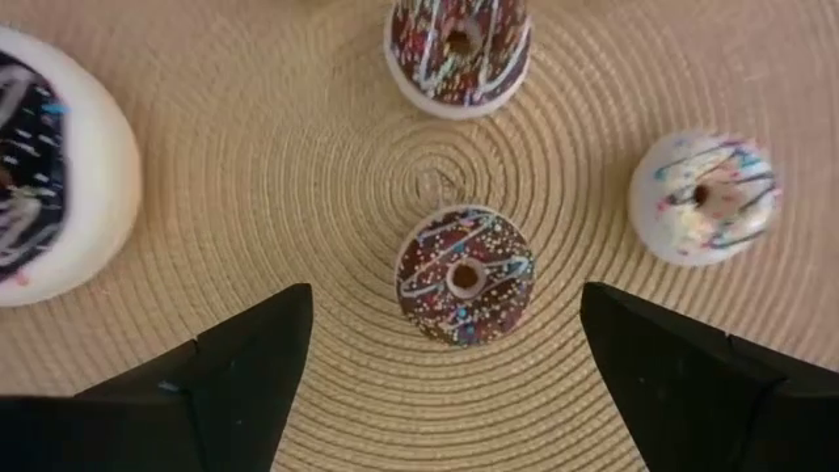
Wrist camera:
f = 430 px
Input: In the camera's view, should the gripper head right or left to get from the tiny pale donut @ (700, 194) to the tiny brown sprinkled donut @ (464, 273)? Format: JSON
Output: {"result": "left"}
Input: If the photo were cut along a vertical line running between the tiny brown sprinkled donut @ (464, 273) and the tiny pale donut @ (700, 194), which piece would hold the tiny pale donut @ (700, 194), the left or right one? Format: JSON
Output: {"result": "right"}
